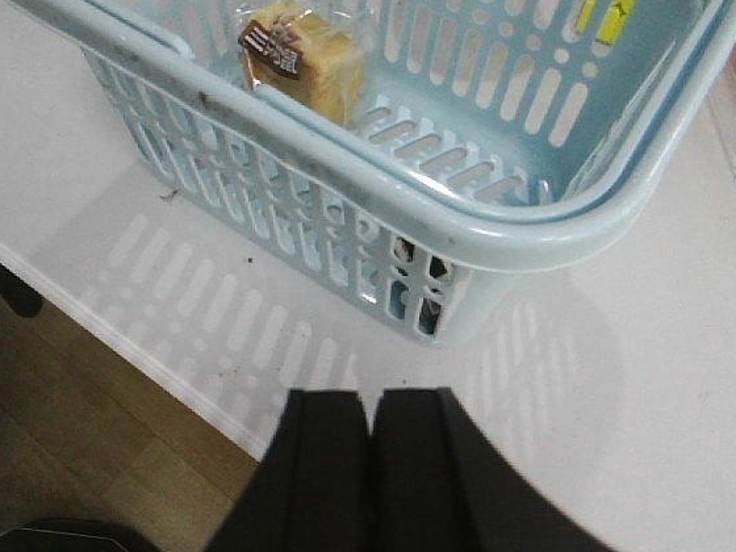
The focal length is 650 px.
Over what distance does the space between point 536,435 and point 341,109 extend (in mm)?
234

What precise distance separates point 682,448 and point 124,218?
0.371m

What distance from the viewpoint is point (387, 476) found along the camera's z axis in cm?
9.0

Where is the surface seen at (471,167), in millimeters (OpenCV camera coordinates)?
(73, -76, 456)

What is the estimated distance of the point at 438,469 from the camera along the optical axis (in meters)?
0.091

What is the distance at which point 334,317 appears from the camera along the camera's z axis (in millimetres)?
403

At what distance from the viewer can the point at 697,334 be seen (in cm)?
41.2

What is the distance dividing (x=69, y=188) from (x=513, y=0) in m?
0.311

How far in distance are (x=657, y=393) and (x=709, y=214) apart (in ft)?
0.475

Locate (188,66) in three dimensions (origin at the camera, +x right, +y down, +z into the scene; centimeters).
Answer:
(-6.8, -8.0, 24.5)

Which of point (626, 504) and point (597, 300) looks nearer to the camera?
point (626, 504)

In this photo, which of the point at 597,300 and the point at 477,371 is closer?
the point at 477,371

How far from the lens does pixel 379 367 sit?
390mm

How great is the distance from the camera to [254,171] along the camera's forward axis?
323 millimetres

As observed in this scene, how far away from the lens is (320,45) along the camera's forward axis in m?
0.390

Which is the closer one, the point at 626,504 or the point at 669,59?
the point at 669,59

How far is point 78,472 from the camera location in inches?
43.96

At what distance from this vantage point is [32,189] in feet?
1.430

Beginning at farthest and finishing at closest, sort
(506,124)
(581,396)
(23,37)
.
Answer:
(23,37) → (506,124) → (581,396)

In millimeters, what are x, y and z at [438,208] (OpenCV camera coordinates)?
(24, -23, 220)

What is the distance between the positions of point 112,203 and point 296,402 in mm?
369

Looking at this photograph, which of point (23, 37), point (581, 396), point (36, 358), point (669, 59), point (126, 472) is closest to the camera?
point (669, 59)

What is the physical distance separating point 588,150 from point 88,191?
32.9cm
